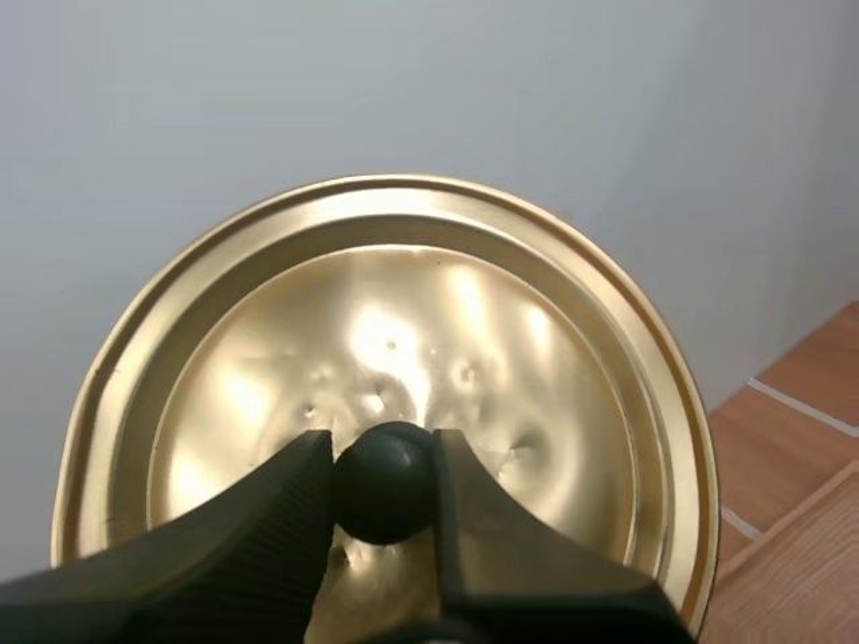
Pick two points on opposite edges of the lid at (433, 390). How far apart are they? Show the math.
Real span ≈ 16.1 cm
Edge pixels: (98, 355), (705, 419)
Apparent span = sqrt((705 - 98)^2 + (419 - 355)^2) = 610 px
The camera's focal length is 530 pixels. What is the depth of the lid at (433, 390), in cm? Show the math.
Depth = focal length * real span / apparent span = 530 * 16.1 / 610 = 14.0 cm
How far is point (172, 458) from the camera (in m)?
0.14
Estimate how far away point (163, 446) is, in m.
0.15
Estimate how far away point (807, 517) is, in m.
0.49
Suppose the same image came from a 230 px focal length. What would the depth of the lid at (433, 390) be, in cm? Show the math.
Depth = focal length * real span / apparent span = 230 * 16.1 / 610 = 6.1 cm
